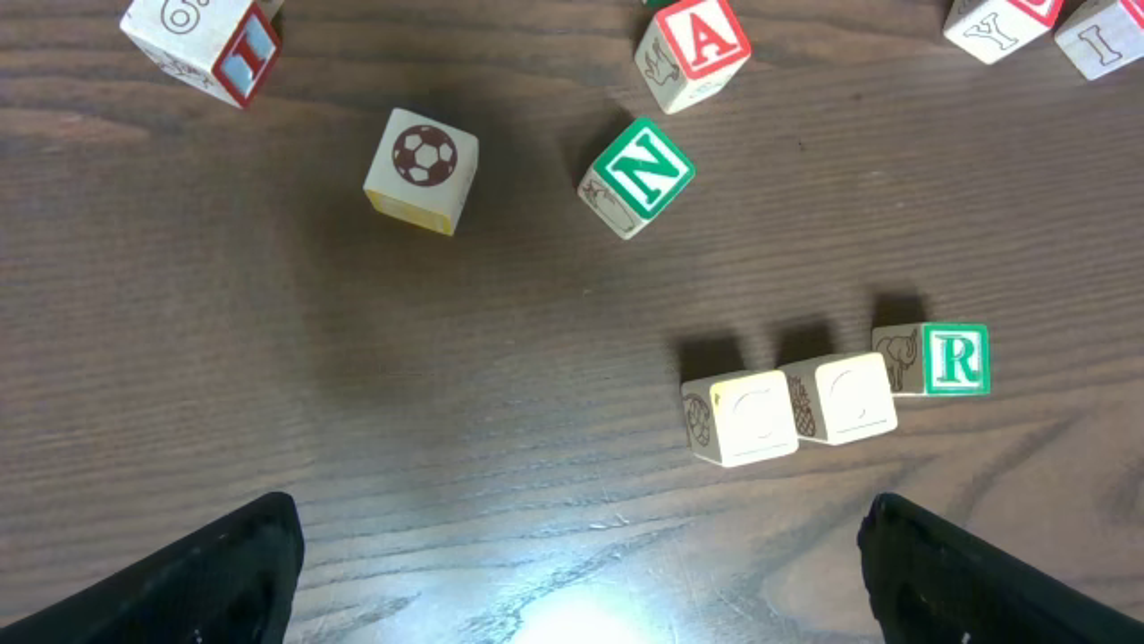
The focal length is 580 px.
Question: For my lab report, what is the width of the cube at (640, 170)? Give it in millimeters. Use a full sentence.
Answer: To grasp the cube at (640, 170), the gripper must open about 39 mm.

